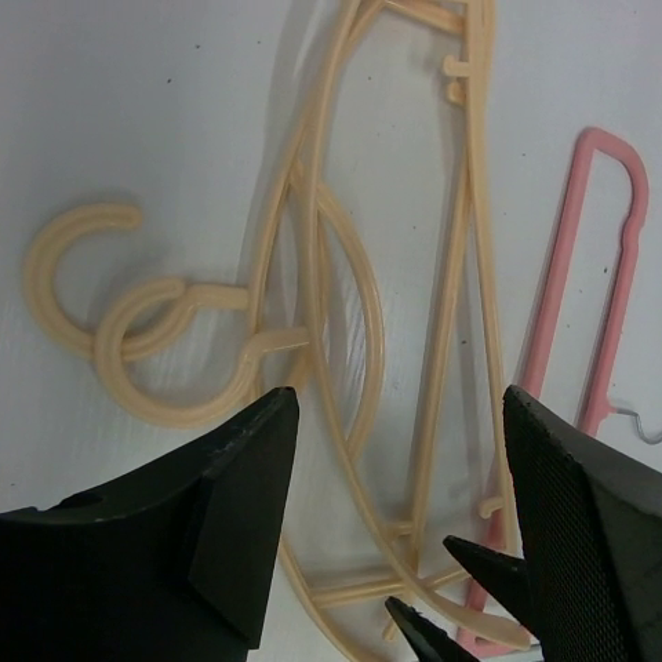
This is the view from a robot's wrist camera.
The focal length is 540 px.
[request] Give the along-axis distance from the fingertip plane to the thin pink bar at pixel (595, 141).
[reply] 0.228 m or so.
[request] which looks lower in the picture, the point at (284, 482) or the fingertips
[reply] In the picture, the point at (284, 482) appears lower than the fingertips.
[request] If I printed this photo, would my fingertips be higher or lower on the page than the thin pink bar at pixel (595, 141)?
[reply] In the photo, the fingertips appear lower than the thin pink bar at pixel (595, 141).
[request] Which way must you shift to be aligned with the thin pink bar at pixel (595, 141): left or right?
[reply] Right, no doubt.
